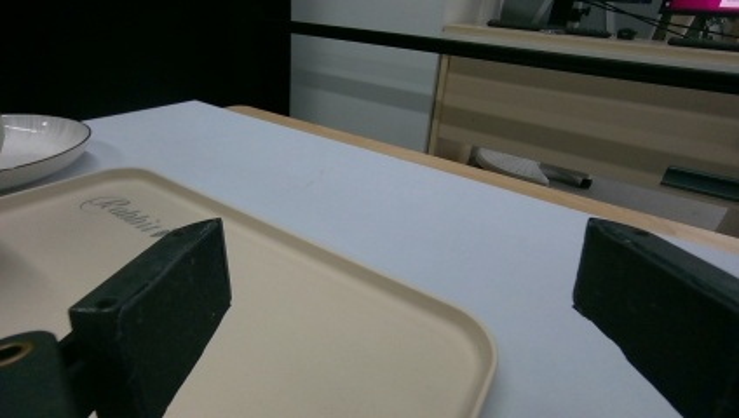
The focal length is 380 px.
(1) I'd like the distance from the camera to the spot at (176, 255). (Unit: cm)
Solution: 7.2 cm
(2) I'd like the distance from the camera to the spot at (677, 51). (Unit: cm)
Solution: 92.7 cm
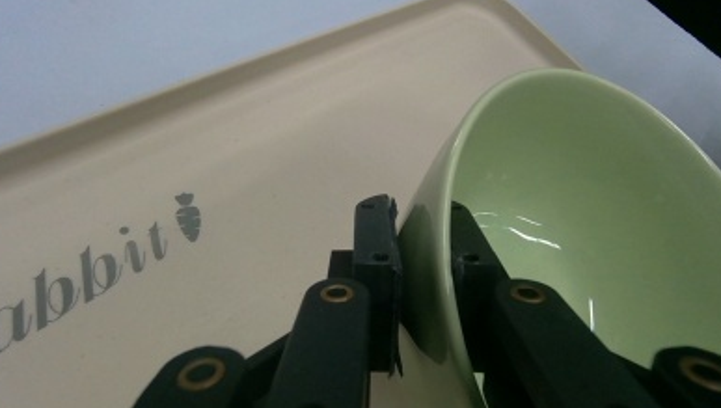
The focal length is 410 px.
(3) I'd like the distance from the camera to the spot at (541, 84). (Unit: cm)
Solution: 9.7 cm
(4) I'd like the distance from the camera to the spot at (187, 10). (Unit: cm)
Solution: 20.4 cm
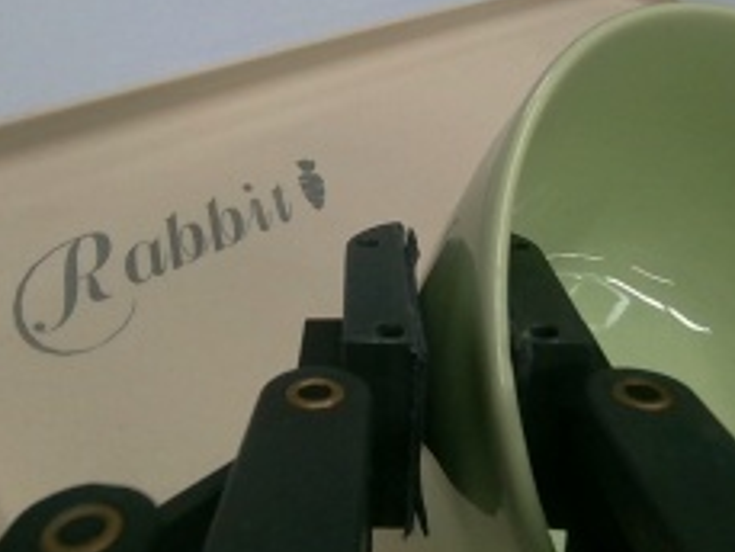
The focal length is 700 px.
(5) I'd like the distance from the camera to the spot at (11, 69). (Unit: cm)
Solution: 21.5 cm
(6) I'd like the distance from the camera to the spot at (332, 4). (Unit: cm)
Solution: 28.3 cm
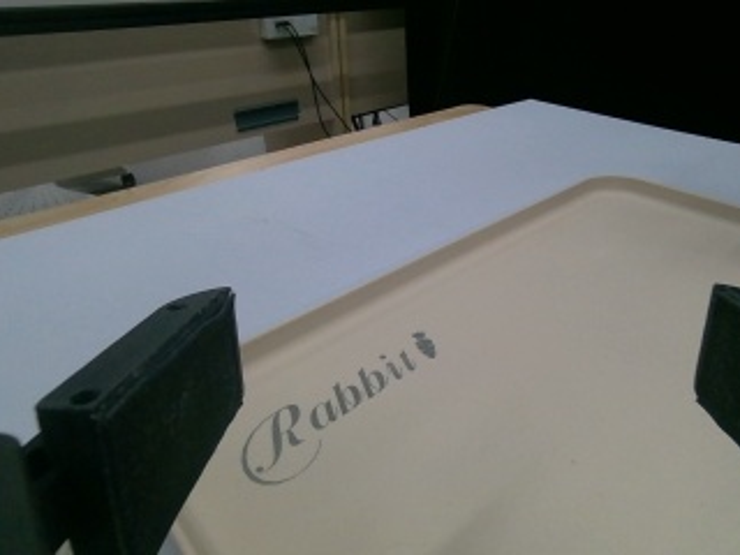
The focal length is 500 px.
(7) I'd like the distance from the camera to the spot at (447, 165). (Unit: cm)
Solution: 45.1 cm
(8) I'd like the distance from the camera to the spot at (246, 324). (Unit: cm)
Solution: 26.5 cm
